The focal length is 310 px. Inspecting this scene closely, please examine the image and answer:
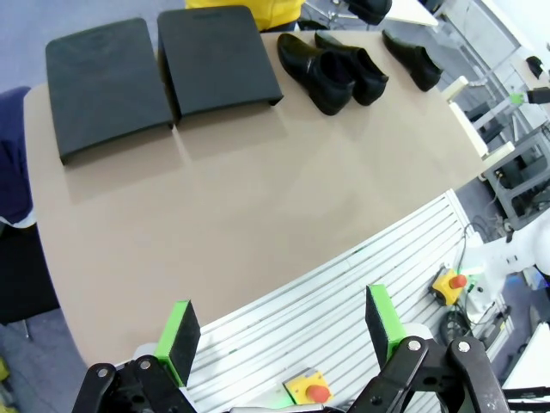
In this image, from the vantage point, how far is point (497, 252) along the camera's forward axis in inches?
28.86

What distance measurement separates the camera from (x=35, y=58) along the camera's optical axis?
4.629 ft

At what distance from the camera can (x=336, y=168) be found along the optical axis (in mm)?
668

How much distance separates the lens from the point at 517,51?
2395mm

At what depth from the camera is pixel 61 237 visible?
1.446 ft

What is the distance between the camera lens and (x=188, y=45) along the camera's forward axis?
54.2 cm

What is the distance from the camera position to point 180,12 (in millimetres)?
539

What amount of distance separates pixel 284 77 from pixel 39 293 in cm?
97.6

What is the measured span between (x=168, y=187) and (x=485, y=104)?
101.98 inches

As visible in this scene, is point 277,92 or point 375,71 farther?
point 375,71

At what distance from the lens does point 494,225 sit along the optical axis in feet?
6.957

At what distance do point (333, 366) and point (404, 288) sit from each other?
0.289m

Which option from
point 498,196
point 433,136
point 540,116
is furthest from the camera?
point 540,116

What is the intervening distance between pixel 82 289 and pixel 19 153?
0.677 metres

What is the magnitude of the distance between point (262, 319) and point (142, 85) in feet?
1.727

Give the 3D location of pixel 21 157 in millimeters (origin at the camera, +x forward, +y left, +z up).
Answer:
(755, 831, 175)

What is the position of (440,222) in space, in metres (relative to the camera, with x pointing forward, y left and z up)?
(0.908, -0.516, -0.036)

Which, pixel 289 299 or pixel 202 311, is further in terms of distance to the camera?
pixel 289 299

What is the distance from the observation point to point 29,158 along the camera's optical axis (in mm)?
457

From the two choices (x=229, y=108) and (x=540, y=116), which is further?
(x=540, y=116)

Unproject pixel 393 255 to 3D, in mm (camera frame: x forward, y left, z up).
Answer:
(805, -310, -121)

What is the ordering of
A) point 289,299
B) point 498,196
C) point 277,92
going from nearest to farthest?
point 277,92 < point 289,299 < point 498,196

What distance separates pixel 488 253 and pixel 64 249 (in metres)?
1.028
